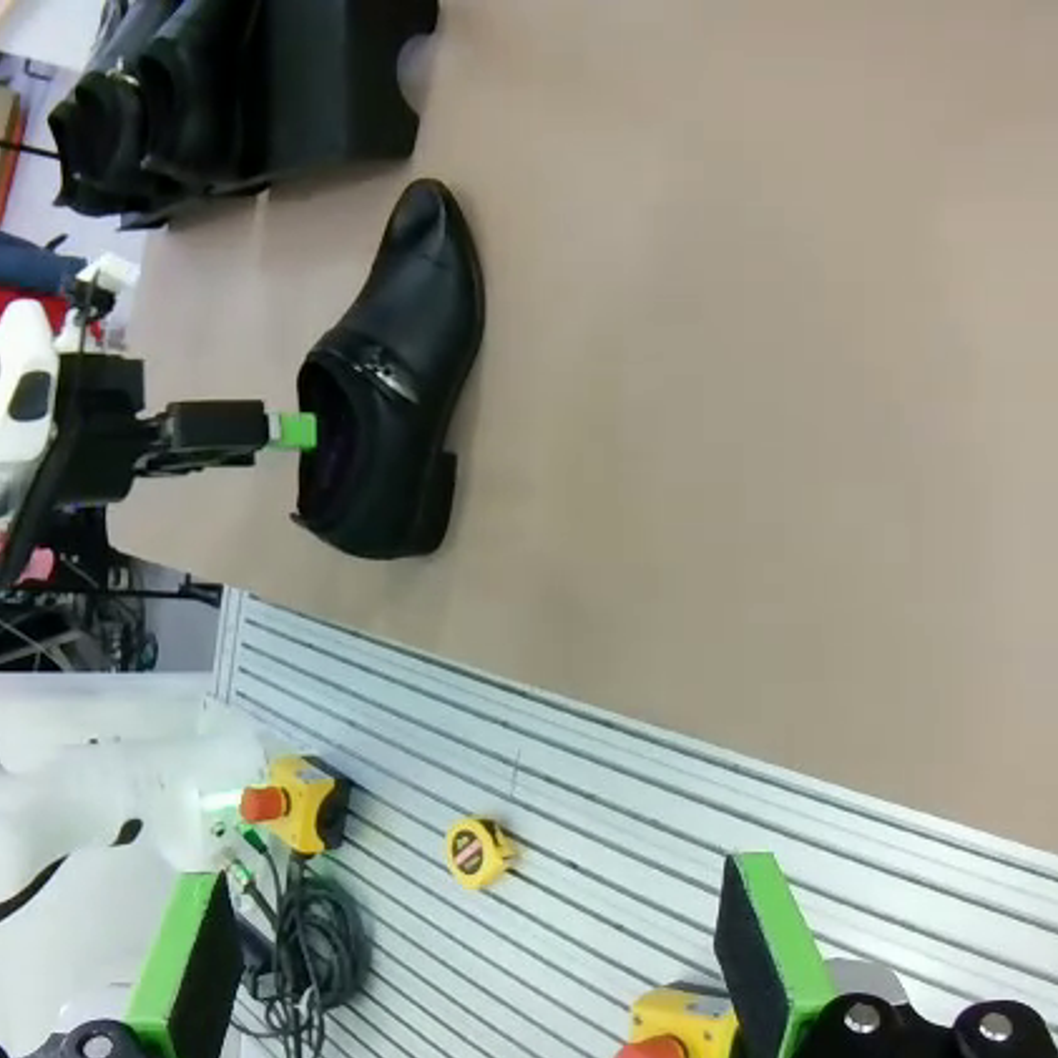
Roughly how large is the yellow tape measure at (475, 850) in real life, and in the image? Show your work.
Actual size ≈ 6.0 cm
Edge pixels: (457, 822), (495, 879)
Size in the image = √((495 - 457)² + (879 - 822)²) = 69 px
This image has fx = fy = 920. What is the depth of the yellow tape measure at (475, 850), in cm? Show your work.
Depth = focal length × actual size / size in the image = 920 × 6.0 / 69 = 80.0 cm
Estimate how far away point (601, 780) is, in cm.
69.4
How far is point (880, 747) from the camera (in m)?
0.403
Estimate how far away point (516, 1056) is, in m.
0.753
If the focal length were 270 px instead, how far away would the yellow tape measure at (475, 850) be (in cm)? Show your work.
Depth = focal length × actual size / size in the image = 270 × 6.0 / 69 = 23.5 cm
